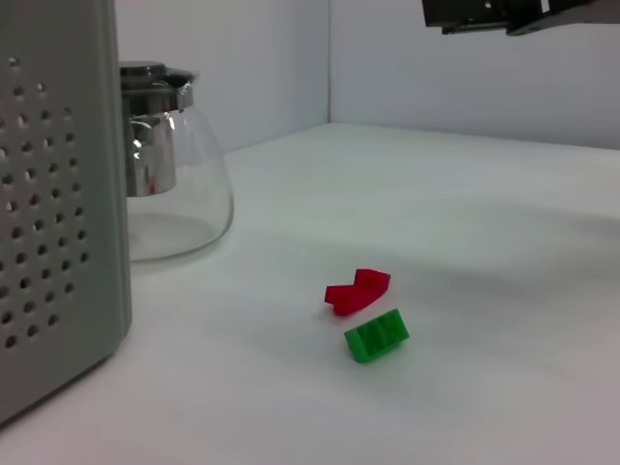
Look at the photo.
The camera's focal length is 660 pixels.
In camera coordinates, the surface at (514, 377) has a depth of 306 millimeters.
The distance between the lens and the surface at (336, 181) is 637 millimeters.
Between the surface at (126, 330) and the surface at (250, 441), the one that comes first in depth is the surface at (250, 441).
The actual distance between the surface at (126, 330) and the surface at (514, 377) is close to 184 millimeters.
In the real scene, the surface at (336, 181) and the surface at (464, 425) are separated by 389 millimeters, point to point.
